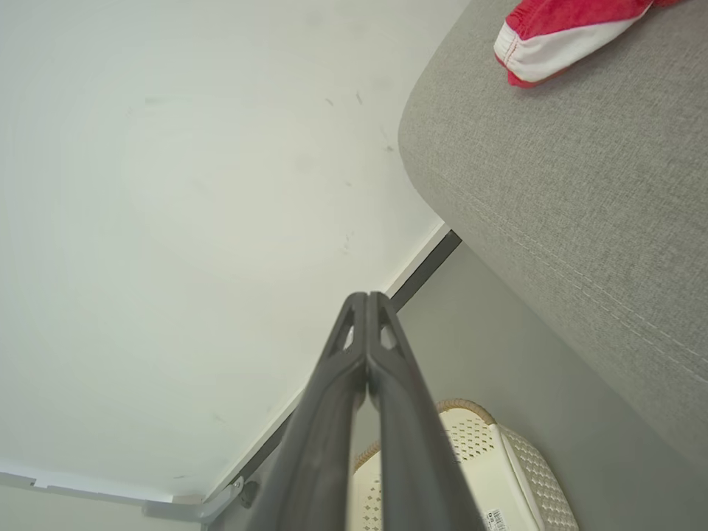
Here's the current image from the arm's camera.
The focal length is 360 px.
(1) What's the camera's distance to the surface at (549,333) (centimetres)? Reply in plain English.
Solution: Close to 52.3 cm.
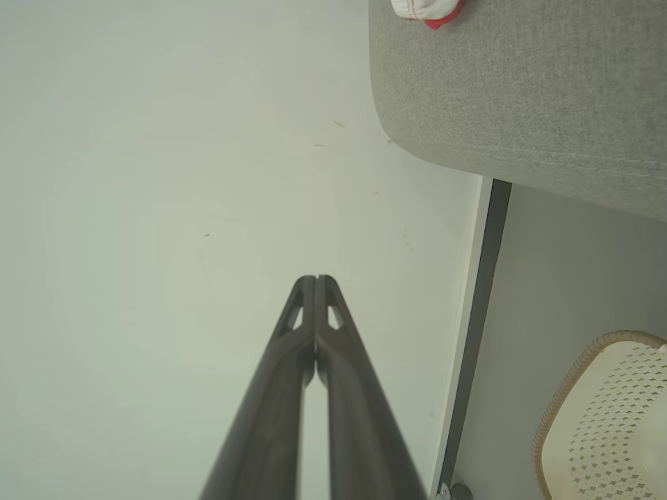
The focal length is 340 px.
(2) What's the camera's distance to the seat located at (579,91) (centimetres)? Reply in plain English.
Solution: Close to 15.2 cm.
